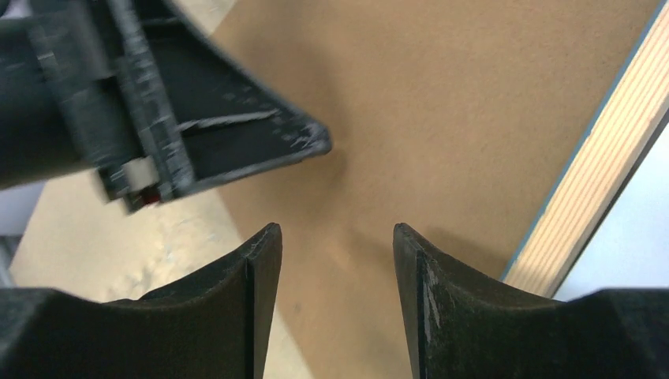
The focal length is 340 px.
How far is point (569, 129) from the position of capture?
14.6 centimetres

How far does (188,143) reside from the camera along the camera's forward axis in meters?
0.13

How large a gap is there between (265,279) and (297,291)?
9.8 cm

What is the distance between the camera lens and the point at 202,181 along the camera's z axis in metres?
0.13

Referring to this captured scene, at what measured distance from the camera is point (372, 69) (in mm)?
188

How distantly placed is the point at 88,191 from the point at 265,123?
259mm

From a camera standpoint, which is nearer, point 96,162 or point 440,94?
point 96,162

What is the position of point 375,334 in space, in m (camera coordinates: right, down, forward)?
(0.018, 0.075, 0.183)

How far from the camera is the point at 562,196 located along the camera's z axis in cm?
12.7

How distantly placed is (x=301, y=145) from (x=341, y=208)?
4.8cm

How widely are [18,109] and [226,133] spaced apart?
0.213 feet

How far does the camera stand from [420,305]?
99 mm

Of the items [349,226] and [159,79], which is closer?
[159,79]

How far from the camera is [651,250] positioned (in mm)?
133

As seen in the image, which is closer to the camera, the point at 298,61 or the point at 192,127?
the point at 192,127

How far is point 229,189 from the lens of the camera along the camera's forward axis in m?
0.23

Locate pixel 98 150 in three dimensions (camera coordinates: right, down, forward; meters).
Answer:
(-0.079, -0.015, 0.110)

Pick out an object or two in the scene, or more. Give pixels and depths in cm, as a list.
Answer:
- wood strip (599, 182): 12.2 cm
